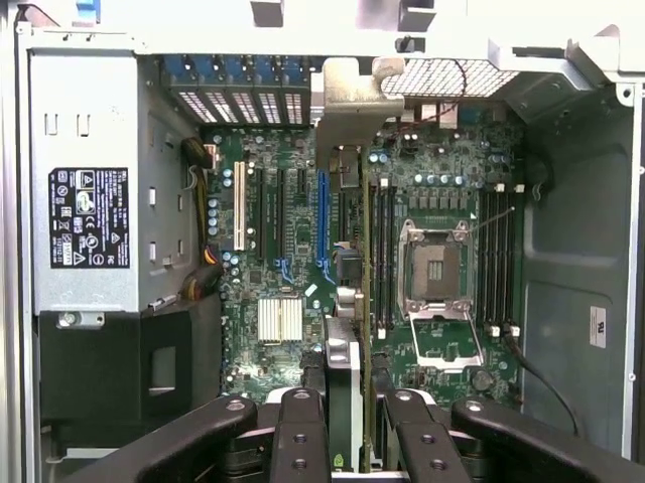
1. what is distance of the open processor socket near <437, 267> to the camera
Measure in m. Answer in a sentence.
The open processor socket near <437, 267> has a depth from the camera of 0.403 meters.
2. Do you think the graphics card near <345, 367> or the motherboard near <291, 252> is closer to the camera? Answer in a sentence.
Comparing the graphics card near <345, 367> with the motherboard near <291, 252>, the nearer to the camera is the graphics card.
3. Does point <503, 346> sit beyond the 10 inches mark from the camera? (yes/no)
yes
